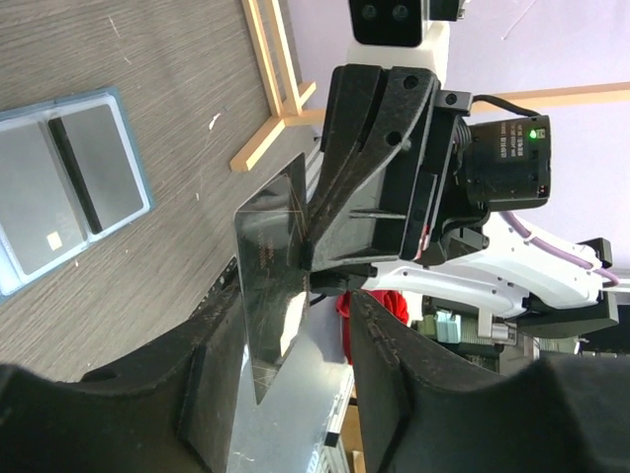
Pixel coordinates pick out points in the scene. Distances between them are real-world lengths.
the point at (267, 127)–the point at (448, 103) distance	37.0cm.
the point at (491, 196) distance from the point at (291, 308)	18.9cm.
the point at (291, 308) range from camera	17.3cm.
